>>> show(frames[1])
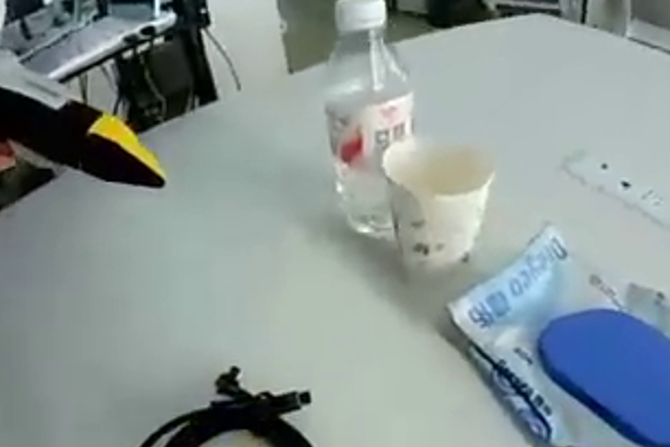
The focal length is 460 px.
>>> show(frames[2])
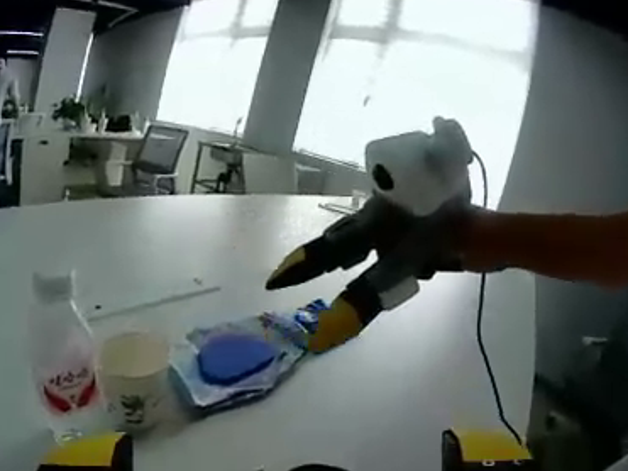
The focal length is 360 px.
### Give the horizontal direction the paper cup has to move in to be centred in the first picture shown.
left

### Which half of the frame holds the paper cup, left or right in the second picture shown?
left

